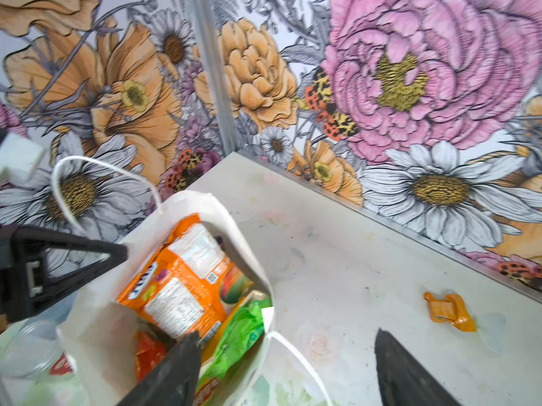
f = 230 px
**What is the remaining forward travel for the fingers to reach the orange packet @ (172, 293)?
(A) 0.301 metres
(B) 0.157 metres**
(B)

**Distance of the green packet @ (244, 330) from the gripper fingertips?
(A) 0.861 metres
(B) 0.428 metres
(C) 0.106 metres
(D) 0.213 metres**
(D)

